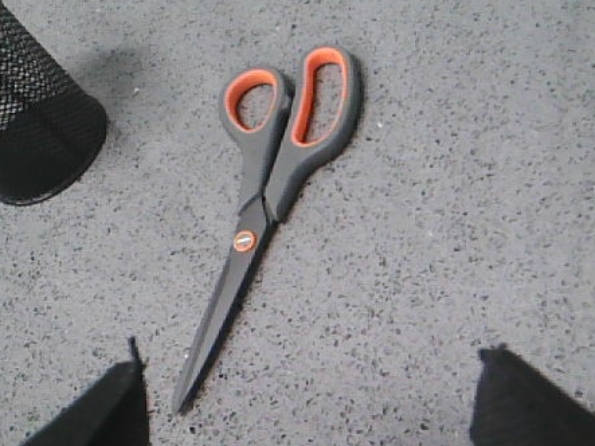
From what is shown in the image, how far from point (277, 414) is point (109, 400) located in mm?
178

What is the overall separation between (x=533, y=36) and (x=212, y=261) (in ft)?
0.62

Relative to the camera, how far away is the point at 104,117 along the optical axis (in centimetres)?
39.7

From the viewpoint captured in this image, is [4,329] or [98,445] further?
[4,329]

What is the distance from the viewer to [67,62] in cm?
44.4

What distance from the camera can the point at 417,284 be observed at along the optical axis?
0.27 meters

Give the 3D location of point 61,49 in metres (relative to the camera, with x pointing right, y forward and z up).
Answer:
(-0.160, 0.455, 0.118)

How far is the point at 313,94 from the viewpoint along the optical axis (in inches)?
13.75

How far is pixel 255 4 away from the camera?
0.41 metres

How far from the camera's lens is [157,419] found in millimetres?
284

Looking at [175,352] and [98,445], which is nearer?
[98,445]

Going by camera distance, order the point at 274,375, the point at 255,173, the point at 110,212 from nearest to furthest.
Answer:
the point at 274,375, the point at 255,173, the point at 110,212

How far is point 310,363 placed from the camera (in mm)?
272

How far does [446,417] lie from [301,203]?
0.12m

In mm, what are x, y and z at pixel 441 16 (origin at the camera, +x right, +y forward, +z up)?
(76, 346, 108)

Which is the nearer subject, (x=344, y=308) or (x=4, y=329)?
(x=344, y=308)

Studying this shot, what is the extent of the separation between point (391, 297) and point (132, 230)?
147mm

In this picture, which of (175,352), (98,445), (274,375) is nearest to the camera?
(98,445)

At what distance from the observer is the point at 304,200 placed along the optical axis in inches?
12.46

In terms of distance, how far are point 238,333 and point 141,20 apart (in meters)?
0.25

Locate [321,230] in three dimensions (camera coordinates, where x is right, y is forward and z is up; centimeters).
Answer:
(1.1, 30.4, -0.3)

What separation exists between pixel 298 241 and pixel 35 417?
0.476 feet

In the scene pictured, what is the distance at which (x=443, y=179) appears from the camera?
0.29m
